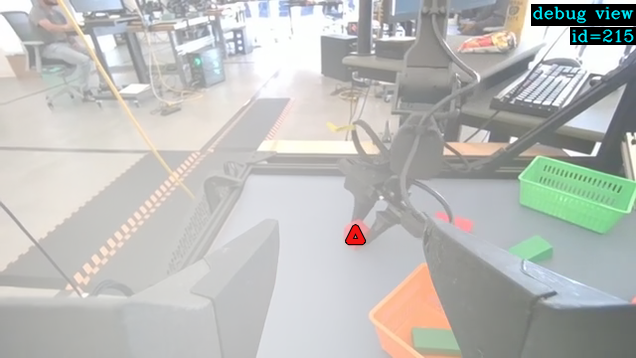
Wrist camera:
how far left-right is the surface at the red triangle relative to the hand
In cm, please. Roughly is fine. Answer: 4 cm right
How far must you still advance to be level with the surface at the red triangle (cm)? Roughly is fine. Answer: 34 cm
